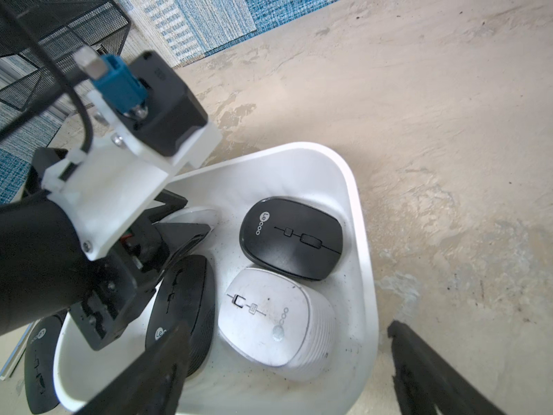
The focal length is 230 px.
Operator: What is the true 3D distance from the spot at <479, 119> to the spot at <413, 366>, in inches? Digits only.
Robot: 8.6
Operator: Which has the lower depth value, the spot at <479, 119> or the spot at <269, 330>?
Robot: spot at <269, 330>
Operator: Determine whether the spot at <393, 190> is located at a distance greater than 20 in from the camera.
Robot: Nope.
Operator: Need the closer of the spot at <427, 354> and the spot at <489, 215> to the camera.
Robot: spot at <427, 354>
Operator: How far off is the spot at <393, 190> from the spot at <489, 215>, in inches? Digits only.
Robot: 2.7
